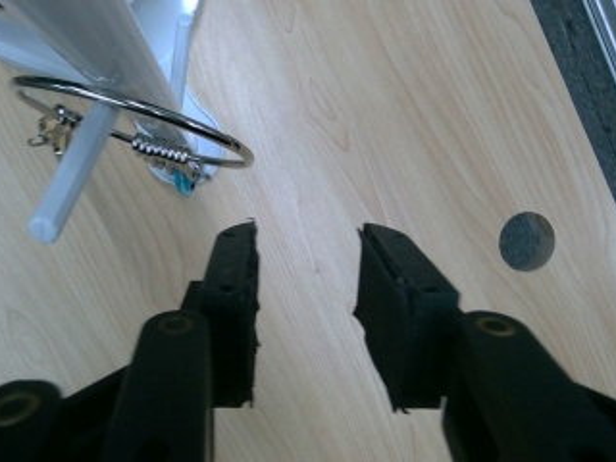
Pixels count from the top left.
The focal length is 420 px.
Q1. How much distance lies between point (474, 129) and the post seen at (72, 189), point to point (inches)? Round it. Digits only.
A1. 13

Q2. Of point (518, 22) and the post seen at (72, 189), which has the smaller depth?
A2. post seen at (72, 189)

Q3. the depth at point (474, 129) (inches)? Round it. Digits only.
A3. 14

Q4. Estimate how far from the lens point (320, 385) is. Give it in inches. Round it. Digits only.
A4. 13

